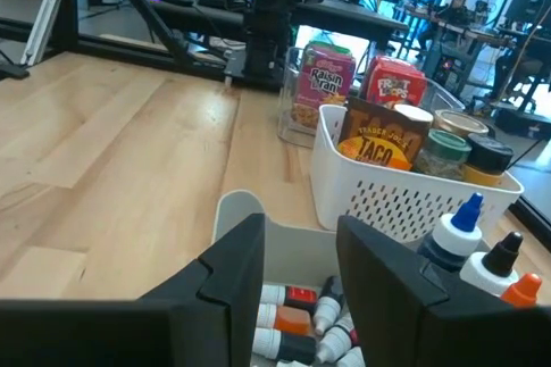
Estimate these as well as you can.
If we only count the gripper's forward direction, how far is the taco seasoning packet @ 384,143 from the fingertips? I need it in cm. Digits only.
25

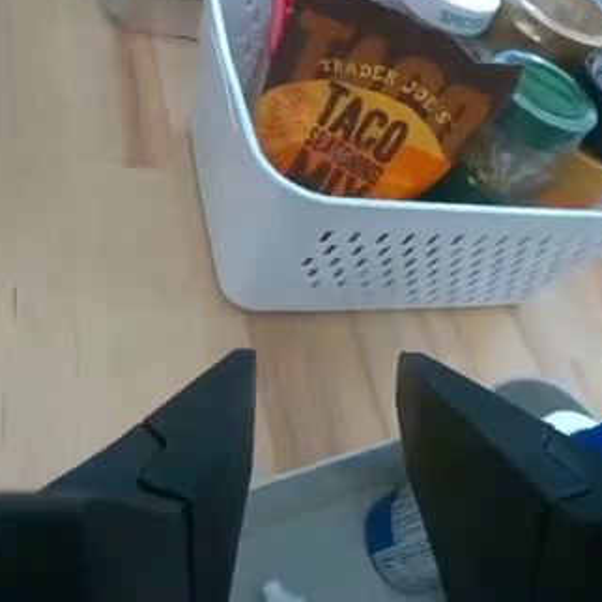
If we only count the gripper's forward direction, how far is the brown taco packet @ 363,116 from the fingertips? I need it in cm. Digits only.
13

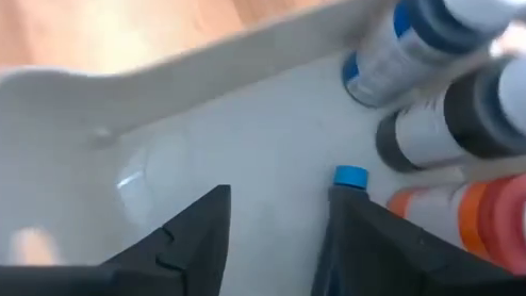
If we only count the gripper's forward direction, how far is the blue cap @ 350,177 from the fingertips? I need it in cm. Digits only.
5

